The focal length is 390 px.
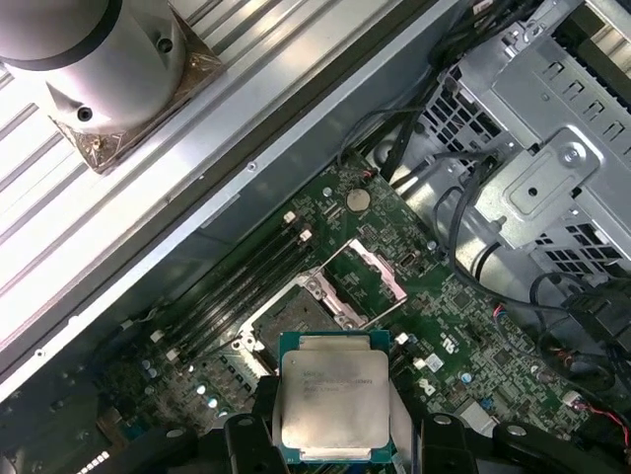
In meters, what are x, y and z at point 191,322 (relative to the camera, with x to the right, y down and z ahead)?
(-0.104, 0.069, 0.334)

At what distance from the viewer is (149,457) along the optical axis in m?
0.10

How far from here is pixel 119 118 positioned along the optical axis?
34.7 centimetres

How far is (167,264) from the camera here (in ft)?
0.82

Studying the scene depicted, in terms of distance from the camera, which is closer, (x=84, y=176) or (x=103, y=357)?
(x=103, y=357)

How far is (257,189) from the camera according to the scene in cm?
25.2

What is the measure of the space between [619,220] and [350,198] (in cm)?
19.0

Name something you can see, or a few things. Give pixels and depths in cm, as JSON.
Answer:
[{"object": "cpu", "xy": [334, 400], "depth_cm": 15.4}]

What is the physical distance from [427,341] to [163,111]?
31.6 centimetres

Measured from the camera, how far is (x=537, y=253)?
13.76 inches

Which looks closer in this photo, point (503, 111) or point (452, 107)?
point (503, 111)

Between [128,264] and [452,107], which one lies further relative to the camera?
[452,107]

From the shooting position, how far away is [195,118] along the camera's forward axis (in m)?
0.37

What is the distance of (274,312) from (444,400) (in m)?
0.16

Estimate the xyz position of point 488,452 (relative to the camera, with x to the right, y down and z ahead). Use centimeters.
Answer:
(4.8, 5.7, 10.5)

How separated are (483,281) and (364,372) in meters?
0.23

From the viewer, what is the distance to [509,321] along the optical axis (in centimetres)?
33.1

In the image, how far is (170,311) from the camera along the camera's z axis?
13.22 inches
